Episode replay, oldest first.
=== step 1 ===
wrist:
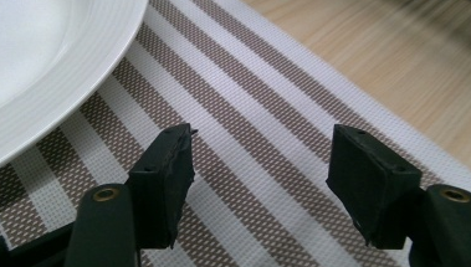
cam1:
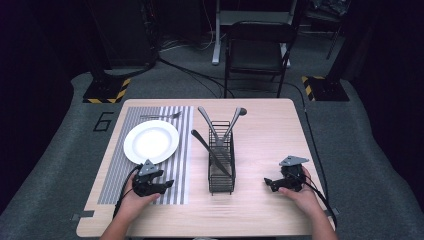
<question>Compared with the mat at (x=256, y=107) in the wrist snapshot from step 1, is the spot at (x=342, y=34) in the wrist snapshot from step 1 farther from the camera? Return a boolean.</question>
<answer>True</answer>
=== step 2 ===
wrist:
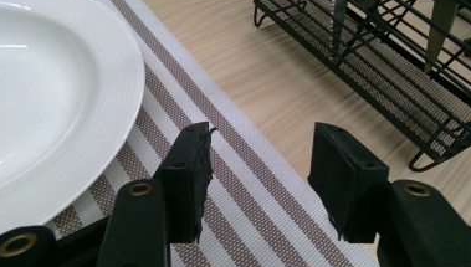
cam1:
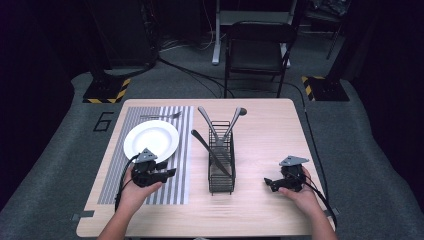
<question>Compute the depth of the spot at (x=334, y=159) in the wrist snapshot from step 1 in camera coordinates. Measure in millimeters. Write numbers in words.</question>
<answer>Ninety millimetres</answer>
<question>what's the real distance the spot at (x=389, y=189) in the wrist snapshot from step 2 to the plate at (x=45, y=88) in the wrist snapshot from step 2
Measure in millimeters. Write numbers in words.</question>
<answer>Two hundred sixteen millimetres</answer>
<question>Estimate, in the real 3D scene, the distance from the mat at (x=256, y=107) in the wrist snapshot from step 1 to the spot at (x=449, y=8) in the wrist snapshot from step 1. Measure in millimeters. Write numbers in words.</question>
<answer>One hundred sixty-one millimetres</answer>
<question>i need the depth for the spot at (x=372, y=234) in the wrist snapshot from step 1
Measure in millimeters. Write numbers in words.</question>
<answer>Seventy-one millimetres</answer>
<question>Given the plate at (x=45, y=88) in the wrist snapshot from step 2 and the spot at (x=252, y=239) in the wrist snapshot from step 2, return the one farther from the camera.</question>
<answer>The plate at (x=45, y=88) in the wrist snapshot from step 2</answer>
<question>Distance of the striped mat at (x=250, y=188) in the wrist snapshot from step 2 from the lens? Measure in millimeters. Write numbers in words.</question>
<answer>One hundred seventy-nine millimetres</answer>
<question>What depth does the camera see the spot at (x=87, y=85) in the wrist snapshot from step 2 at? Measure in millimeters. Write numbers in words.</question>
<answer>One hundred eighty-three millimetres</answer>
